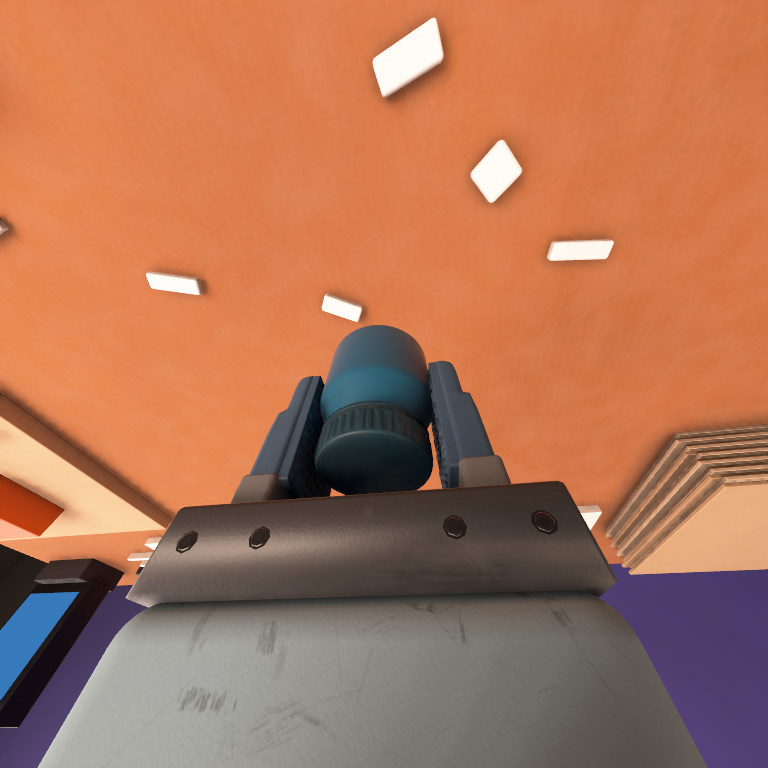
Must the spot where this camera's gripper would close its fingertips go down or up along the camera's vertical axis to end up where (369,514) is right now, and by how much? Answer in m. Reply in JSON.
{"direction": "down", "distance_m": 0.022}

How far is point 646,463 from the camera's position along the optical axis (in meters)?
0.514

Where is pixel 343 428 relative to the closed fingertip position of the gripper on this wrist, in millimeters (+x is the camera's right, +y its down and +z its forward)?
(-11, 6, -46)

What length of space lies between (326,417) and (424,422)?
0.126 feet

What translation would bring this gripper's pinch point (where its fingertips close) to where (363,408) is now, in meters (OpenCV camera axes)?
(-0.005, 0.000, -0.040)

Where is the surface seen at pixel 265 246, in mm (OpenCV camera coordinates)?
(-126, -146, 290)

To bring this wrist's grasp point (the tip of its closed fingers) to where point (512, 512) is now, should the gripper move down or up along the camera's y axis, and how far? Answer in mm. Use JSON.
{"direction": "down", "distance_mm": 19}

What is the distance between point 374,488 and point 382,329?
0.067m

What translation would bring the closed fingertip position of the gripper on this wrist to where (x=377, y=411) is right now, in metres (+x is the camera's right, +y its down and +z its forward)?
(0.000, 0.001, -0.044)

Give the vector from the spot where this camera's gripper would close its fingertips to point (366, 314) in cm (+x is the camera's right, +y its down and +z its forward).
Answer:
(-2.0, -9.3, 20.5)

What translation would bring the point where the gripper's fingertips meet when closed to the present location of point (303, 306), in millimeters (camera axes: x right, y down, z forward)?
(-96, -102, 200)

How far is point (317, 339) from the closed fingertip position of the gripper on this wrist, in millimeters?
252

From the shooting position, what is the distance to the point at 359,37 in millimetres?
201

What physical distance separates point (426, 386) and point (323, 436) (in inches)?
1.73

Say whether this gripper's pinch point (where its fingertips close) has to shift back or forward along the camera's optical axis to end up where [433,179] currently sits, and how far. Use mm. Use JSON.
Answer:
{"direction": "forward", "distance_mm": 122}

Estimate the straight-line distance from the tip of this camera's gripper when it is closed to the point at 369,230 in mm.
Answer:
222

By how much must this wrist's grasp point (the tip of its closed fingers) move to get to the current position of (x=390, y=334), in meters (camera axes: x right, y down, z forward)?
(0.005, -0.030, -0.010)

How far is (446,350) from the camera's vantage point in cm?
36.7

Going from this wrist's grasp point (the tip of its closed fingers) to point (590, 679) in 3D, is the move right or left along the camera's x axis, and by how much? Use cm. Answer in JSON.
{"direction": "right", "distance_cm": 3.1}

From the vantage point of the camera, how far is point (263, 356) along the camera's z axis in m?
0.377
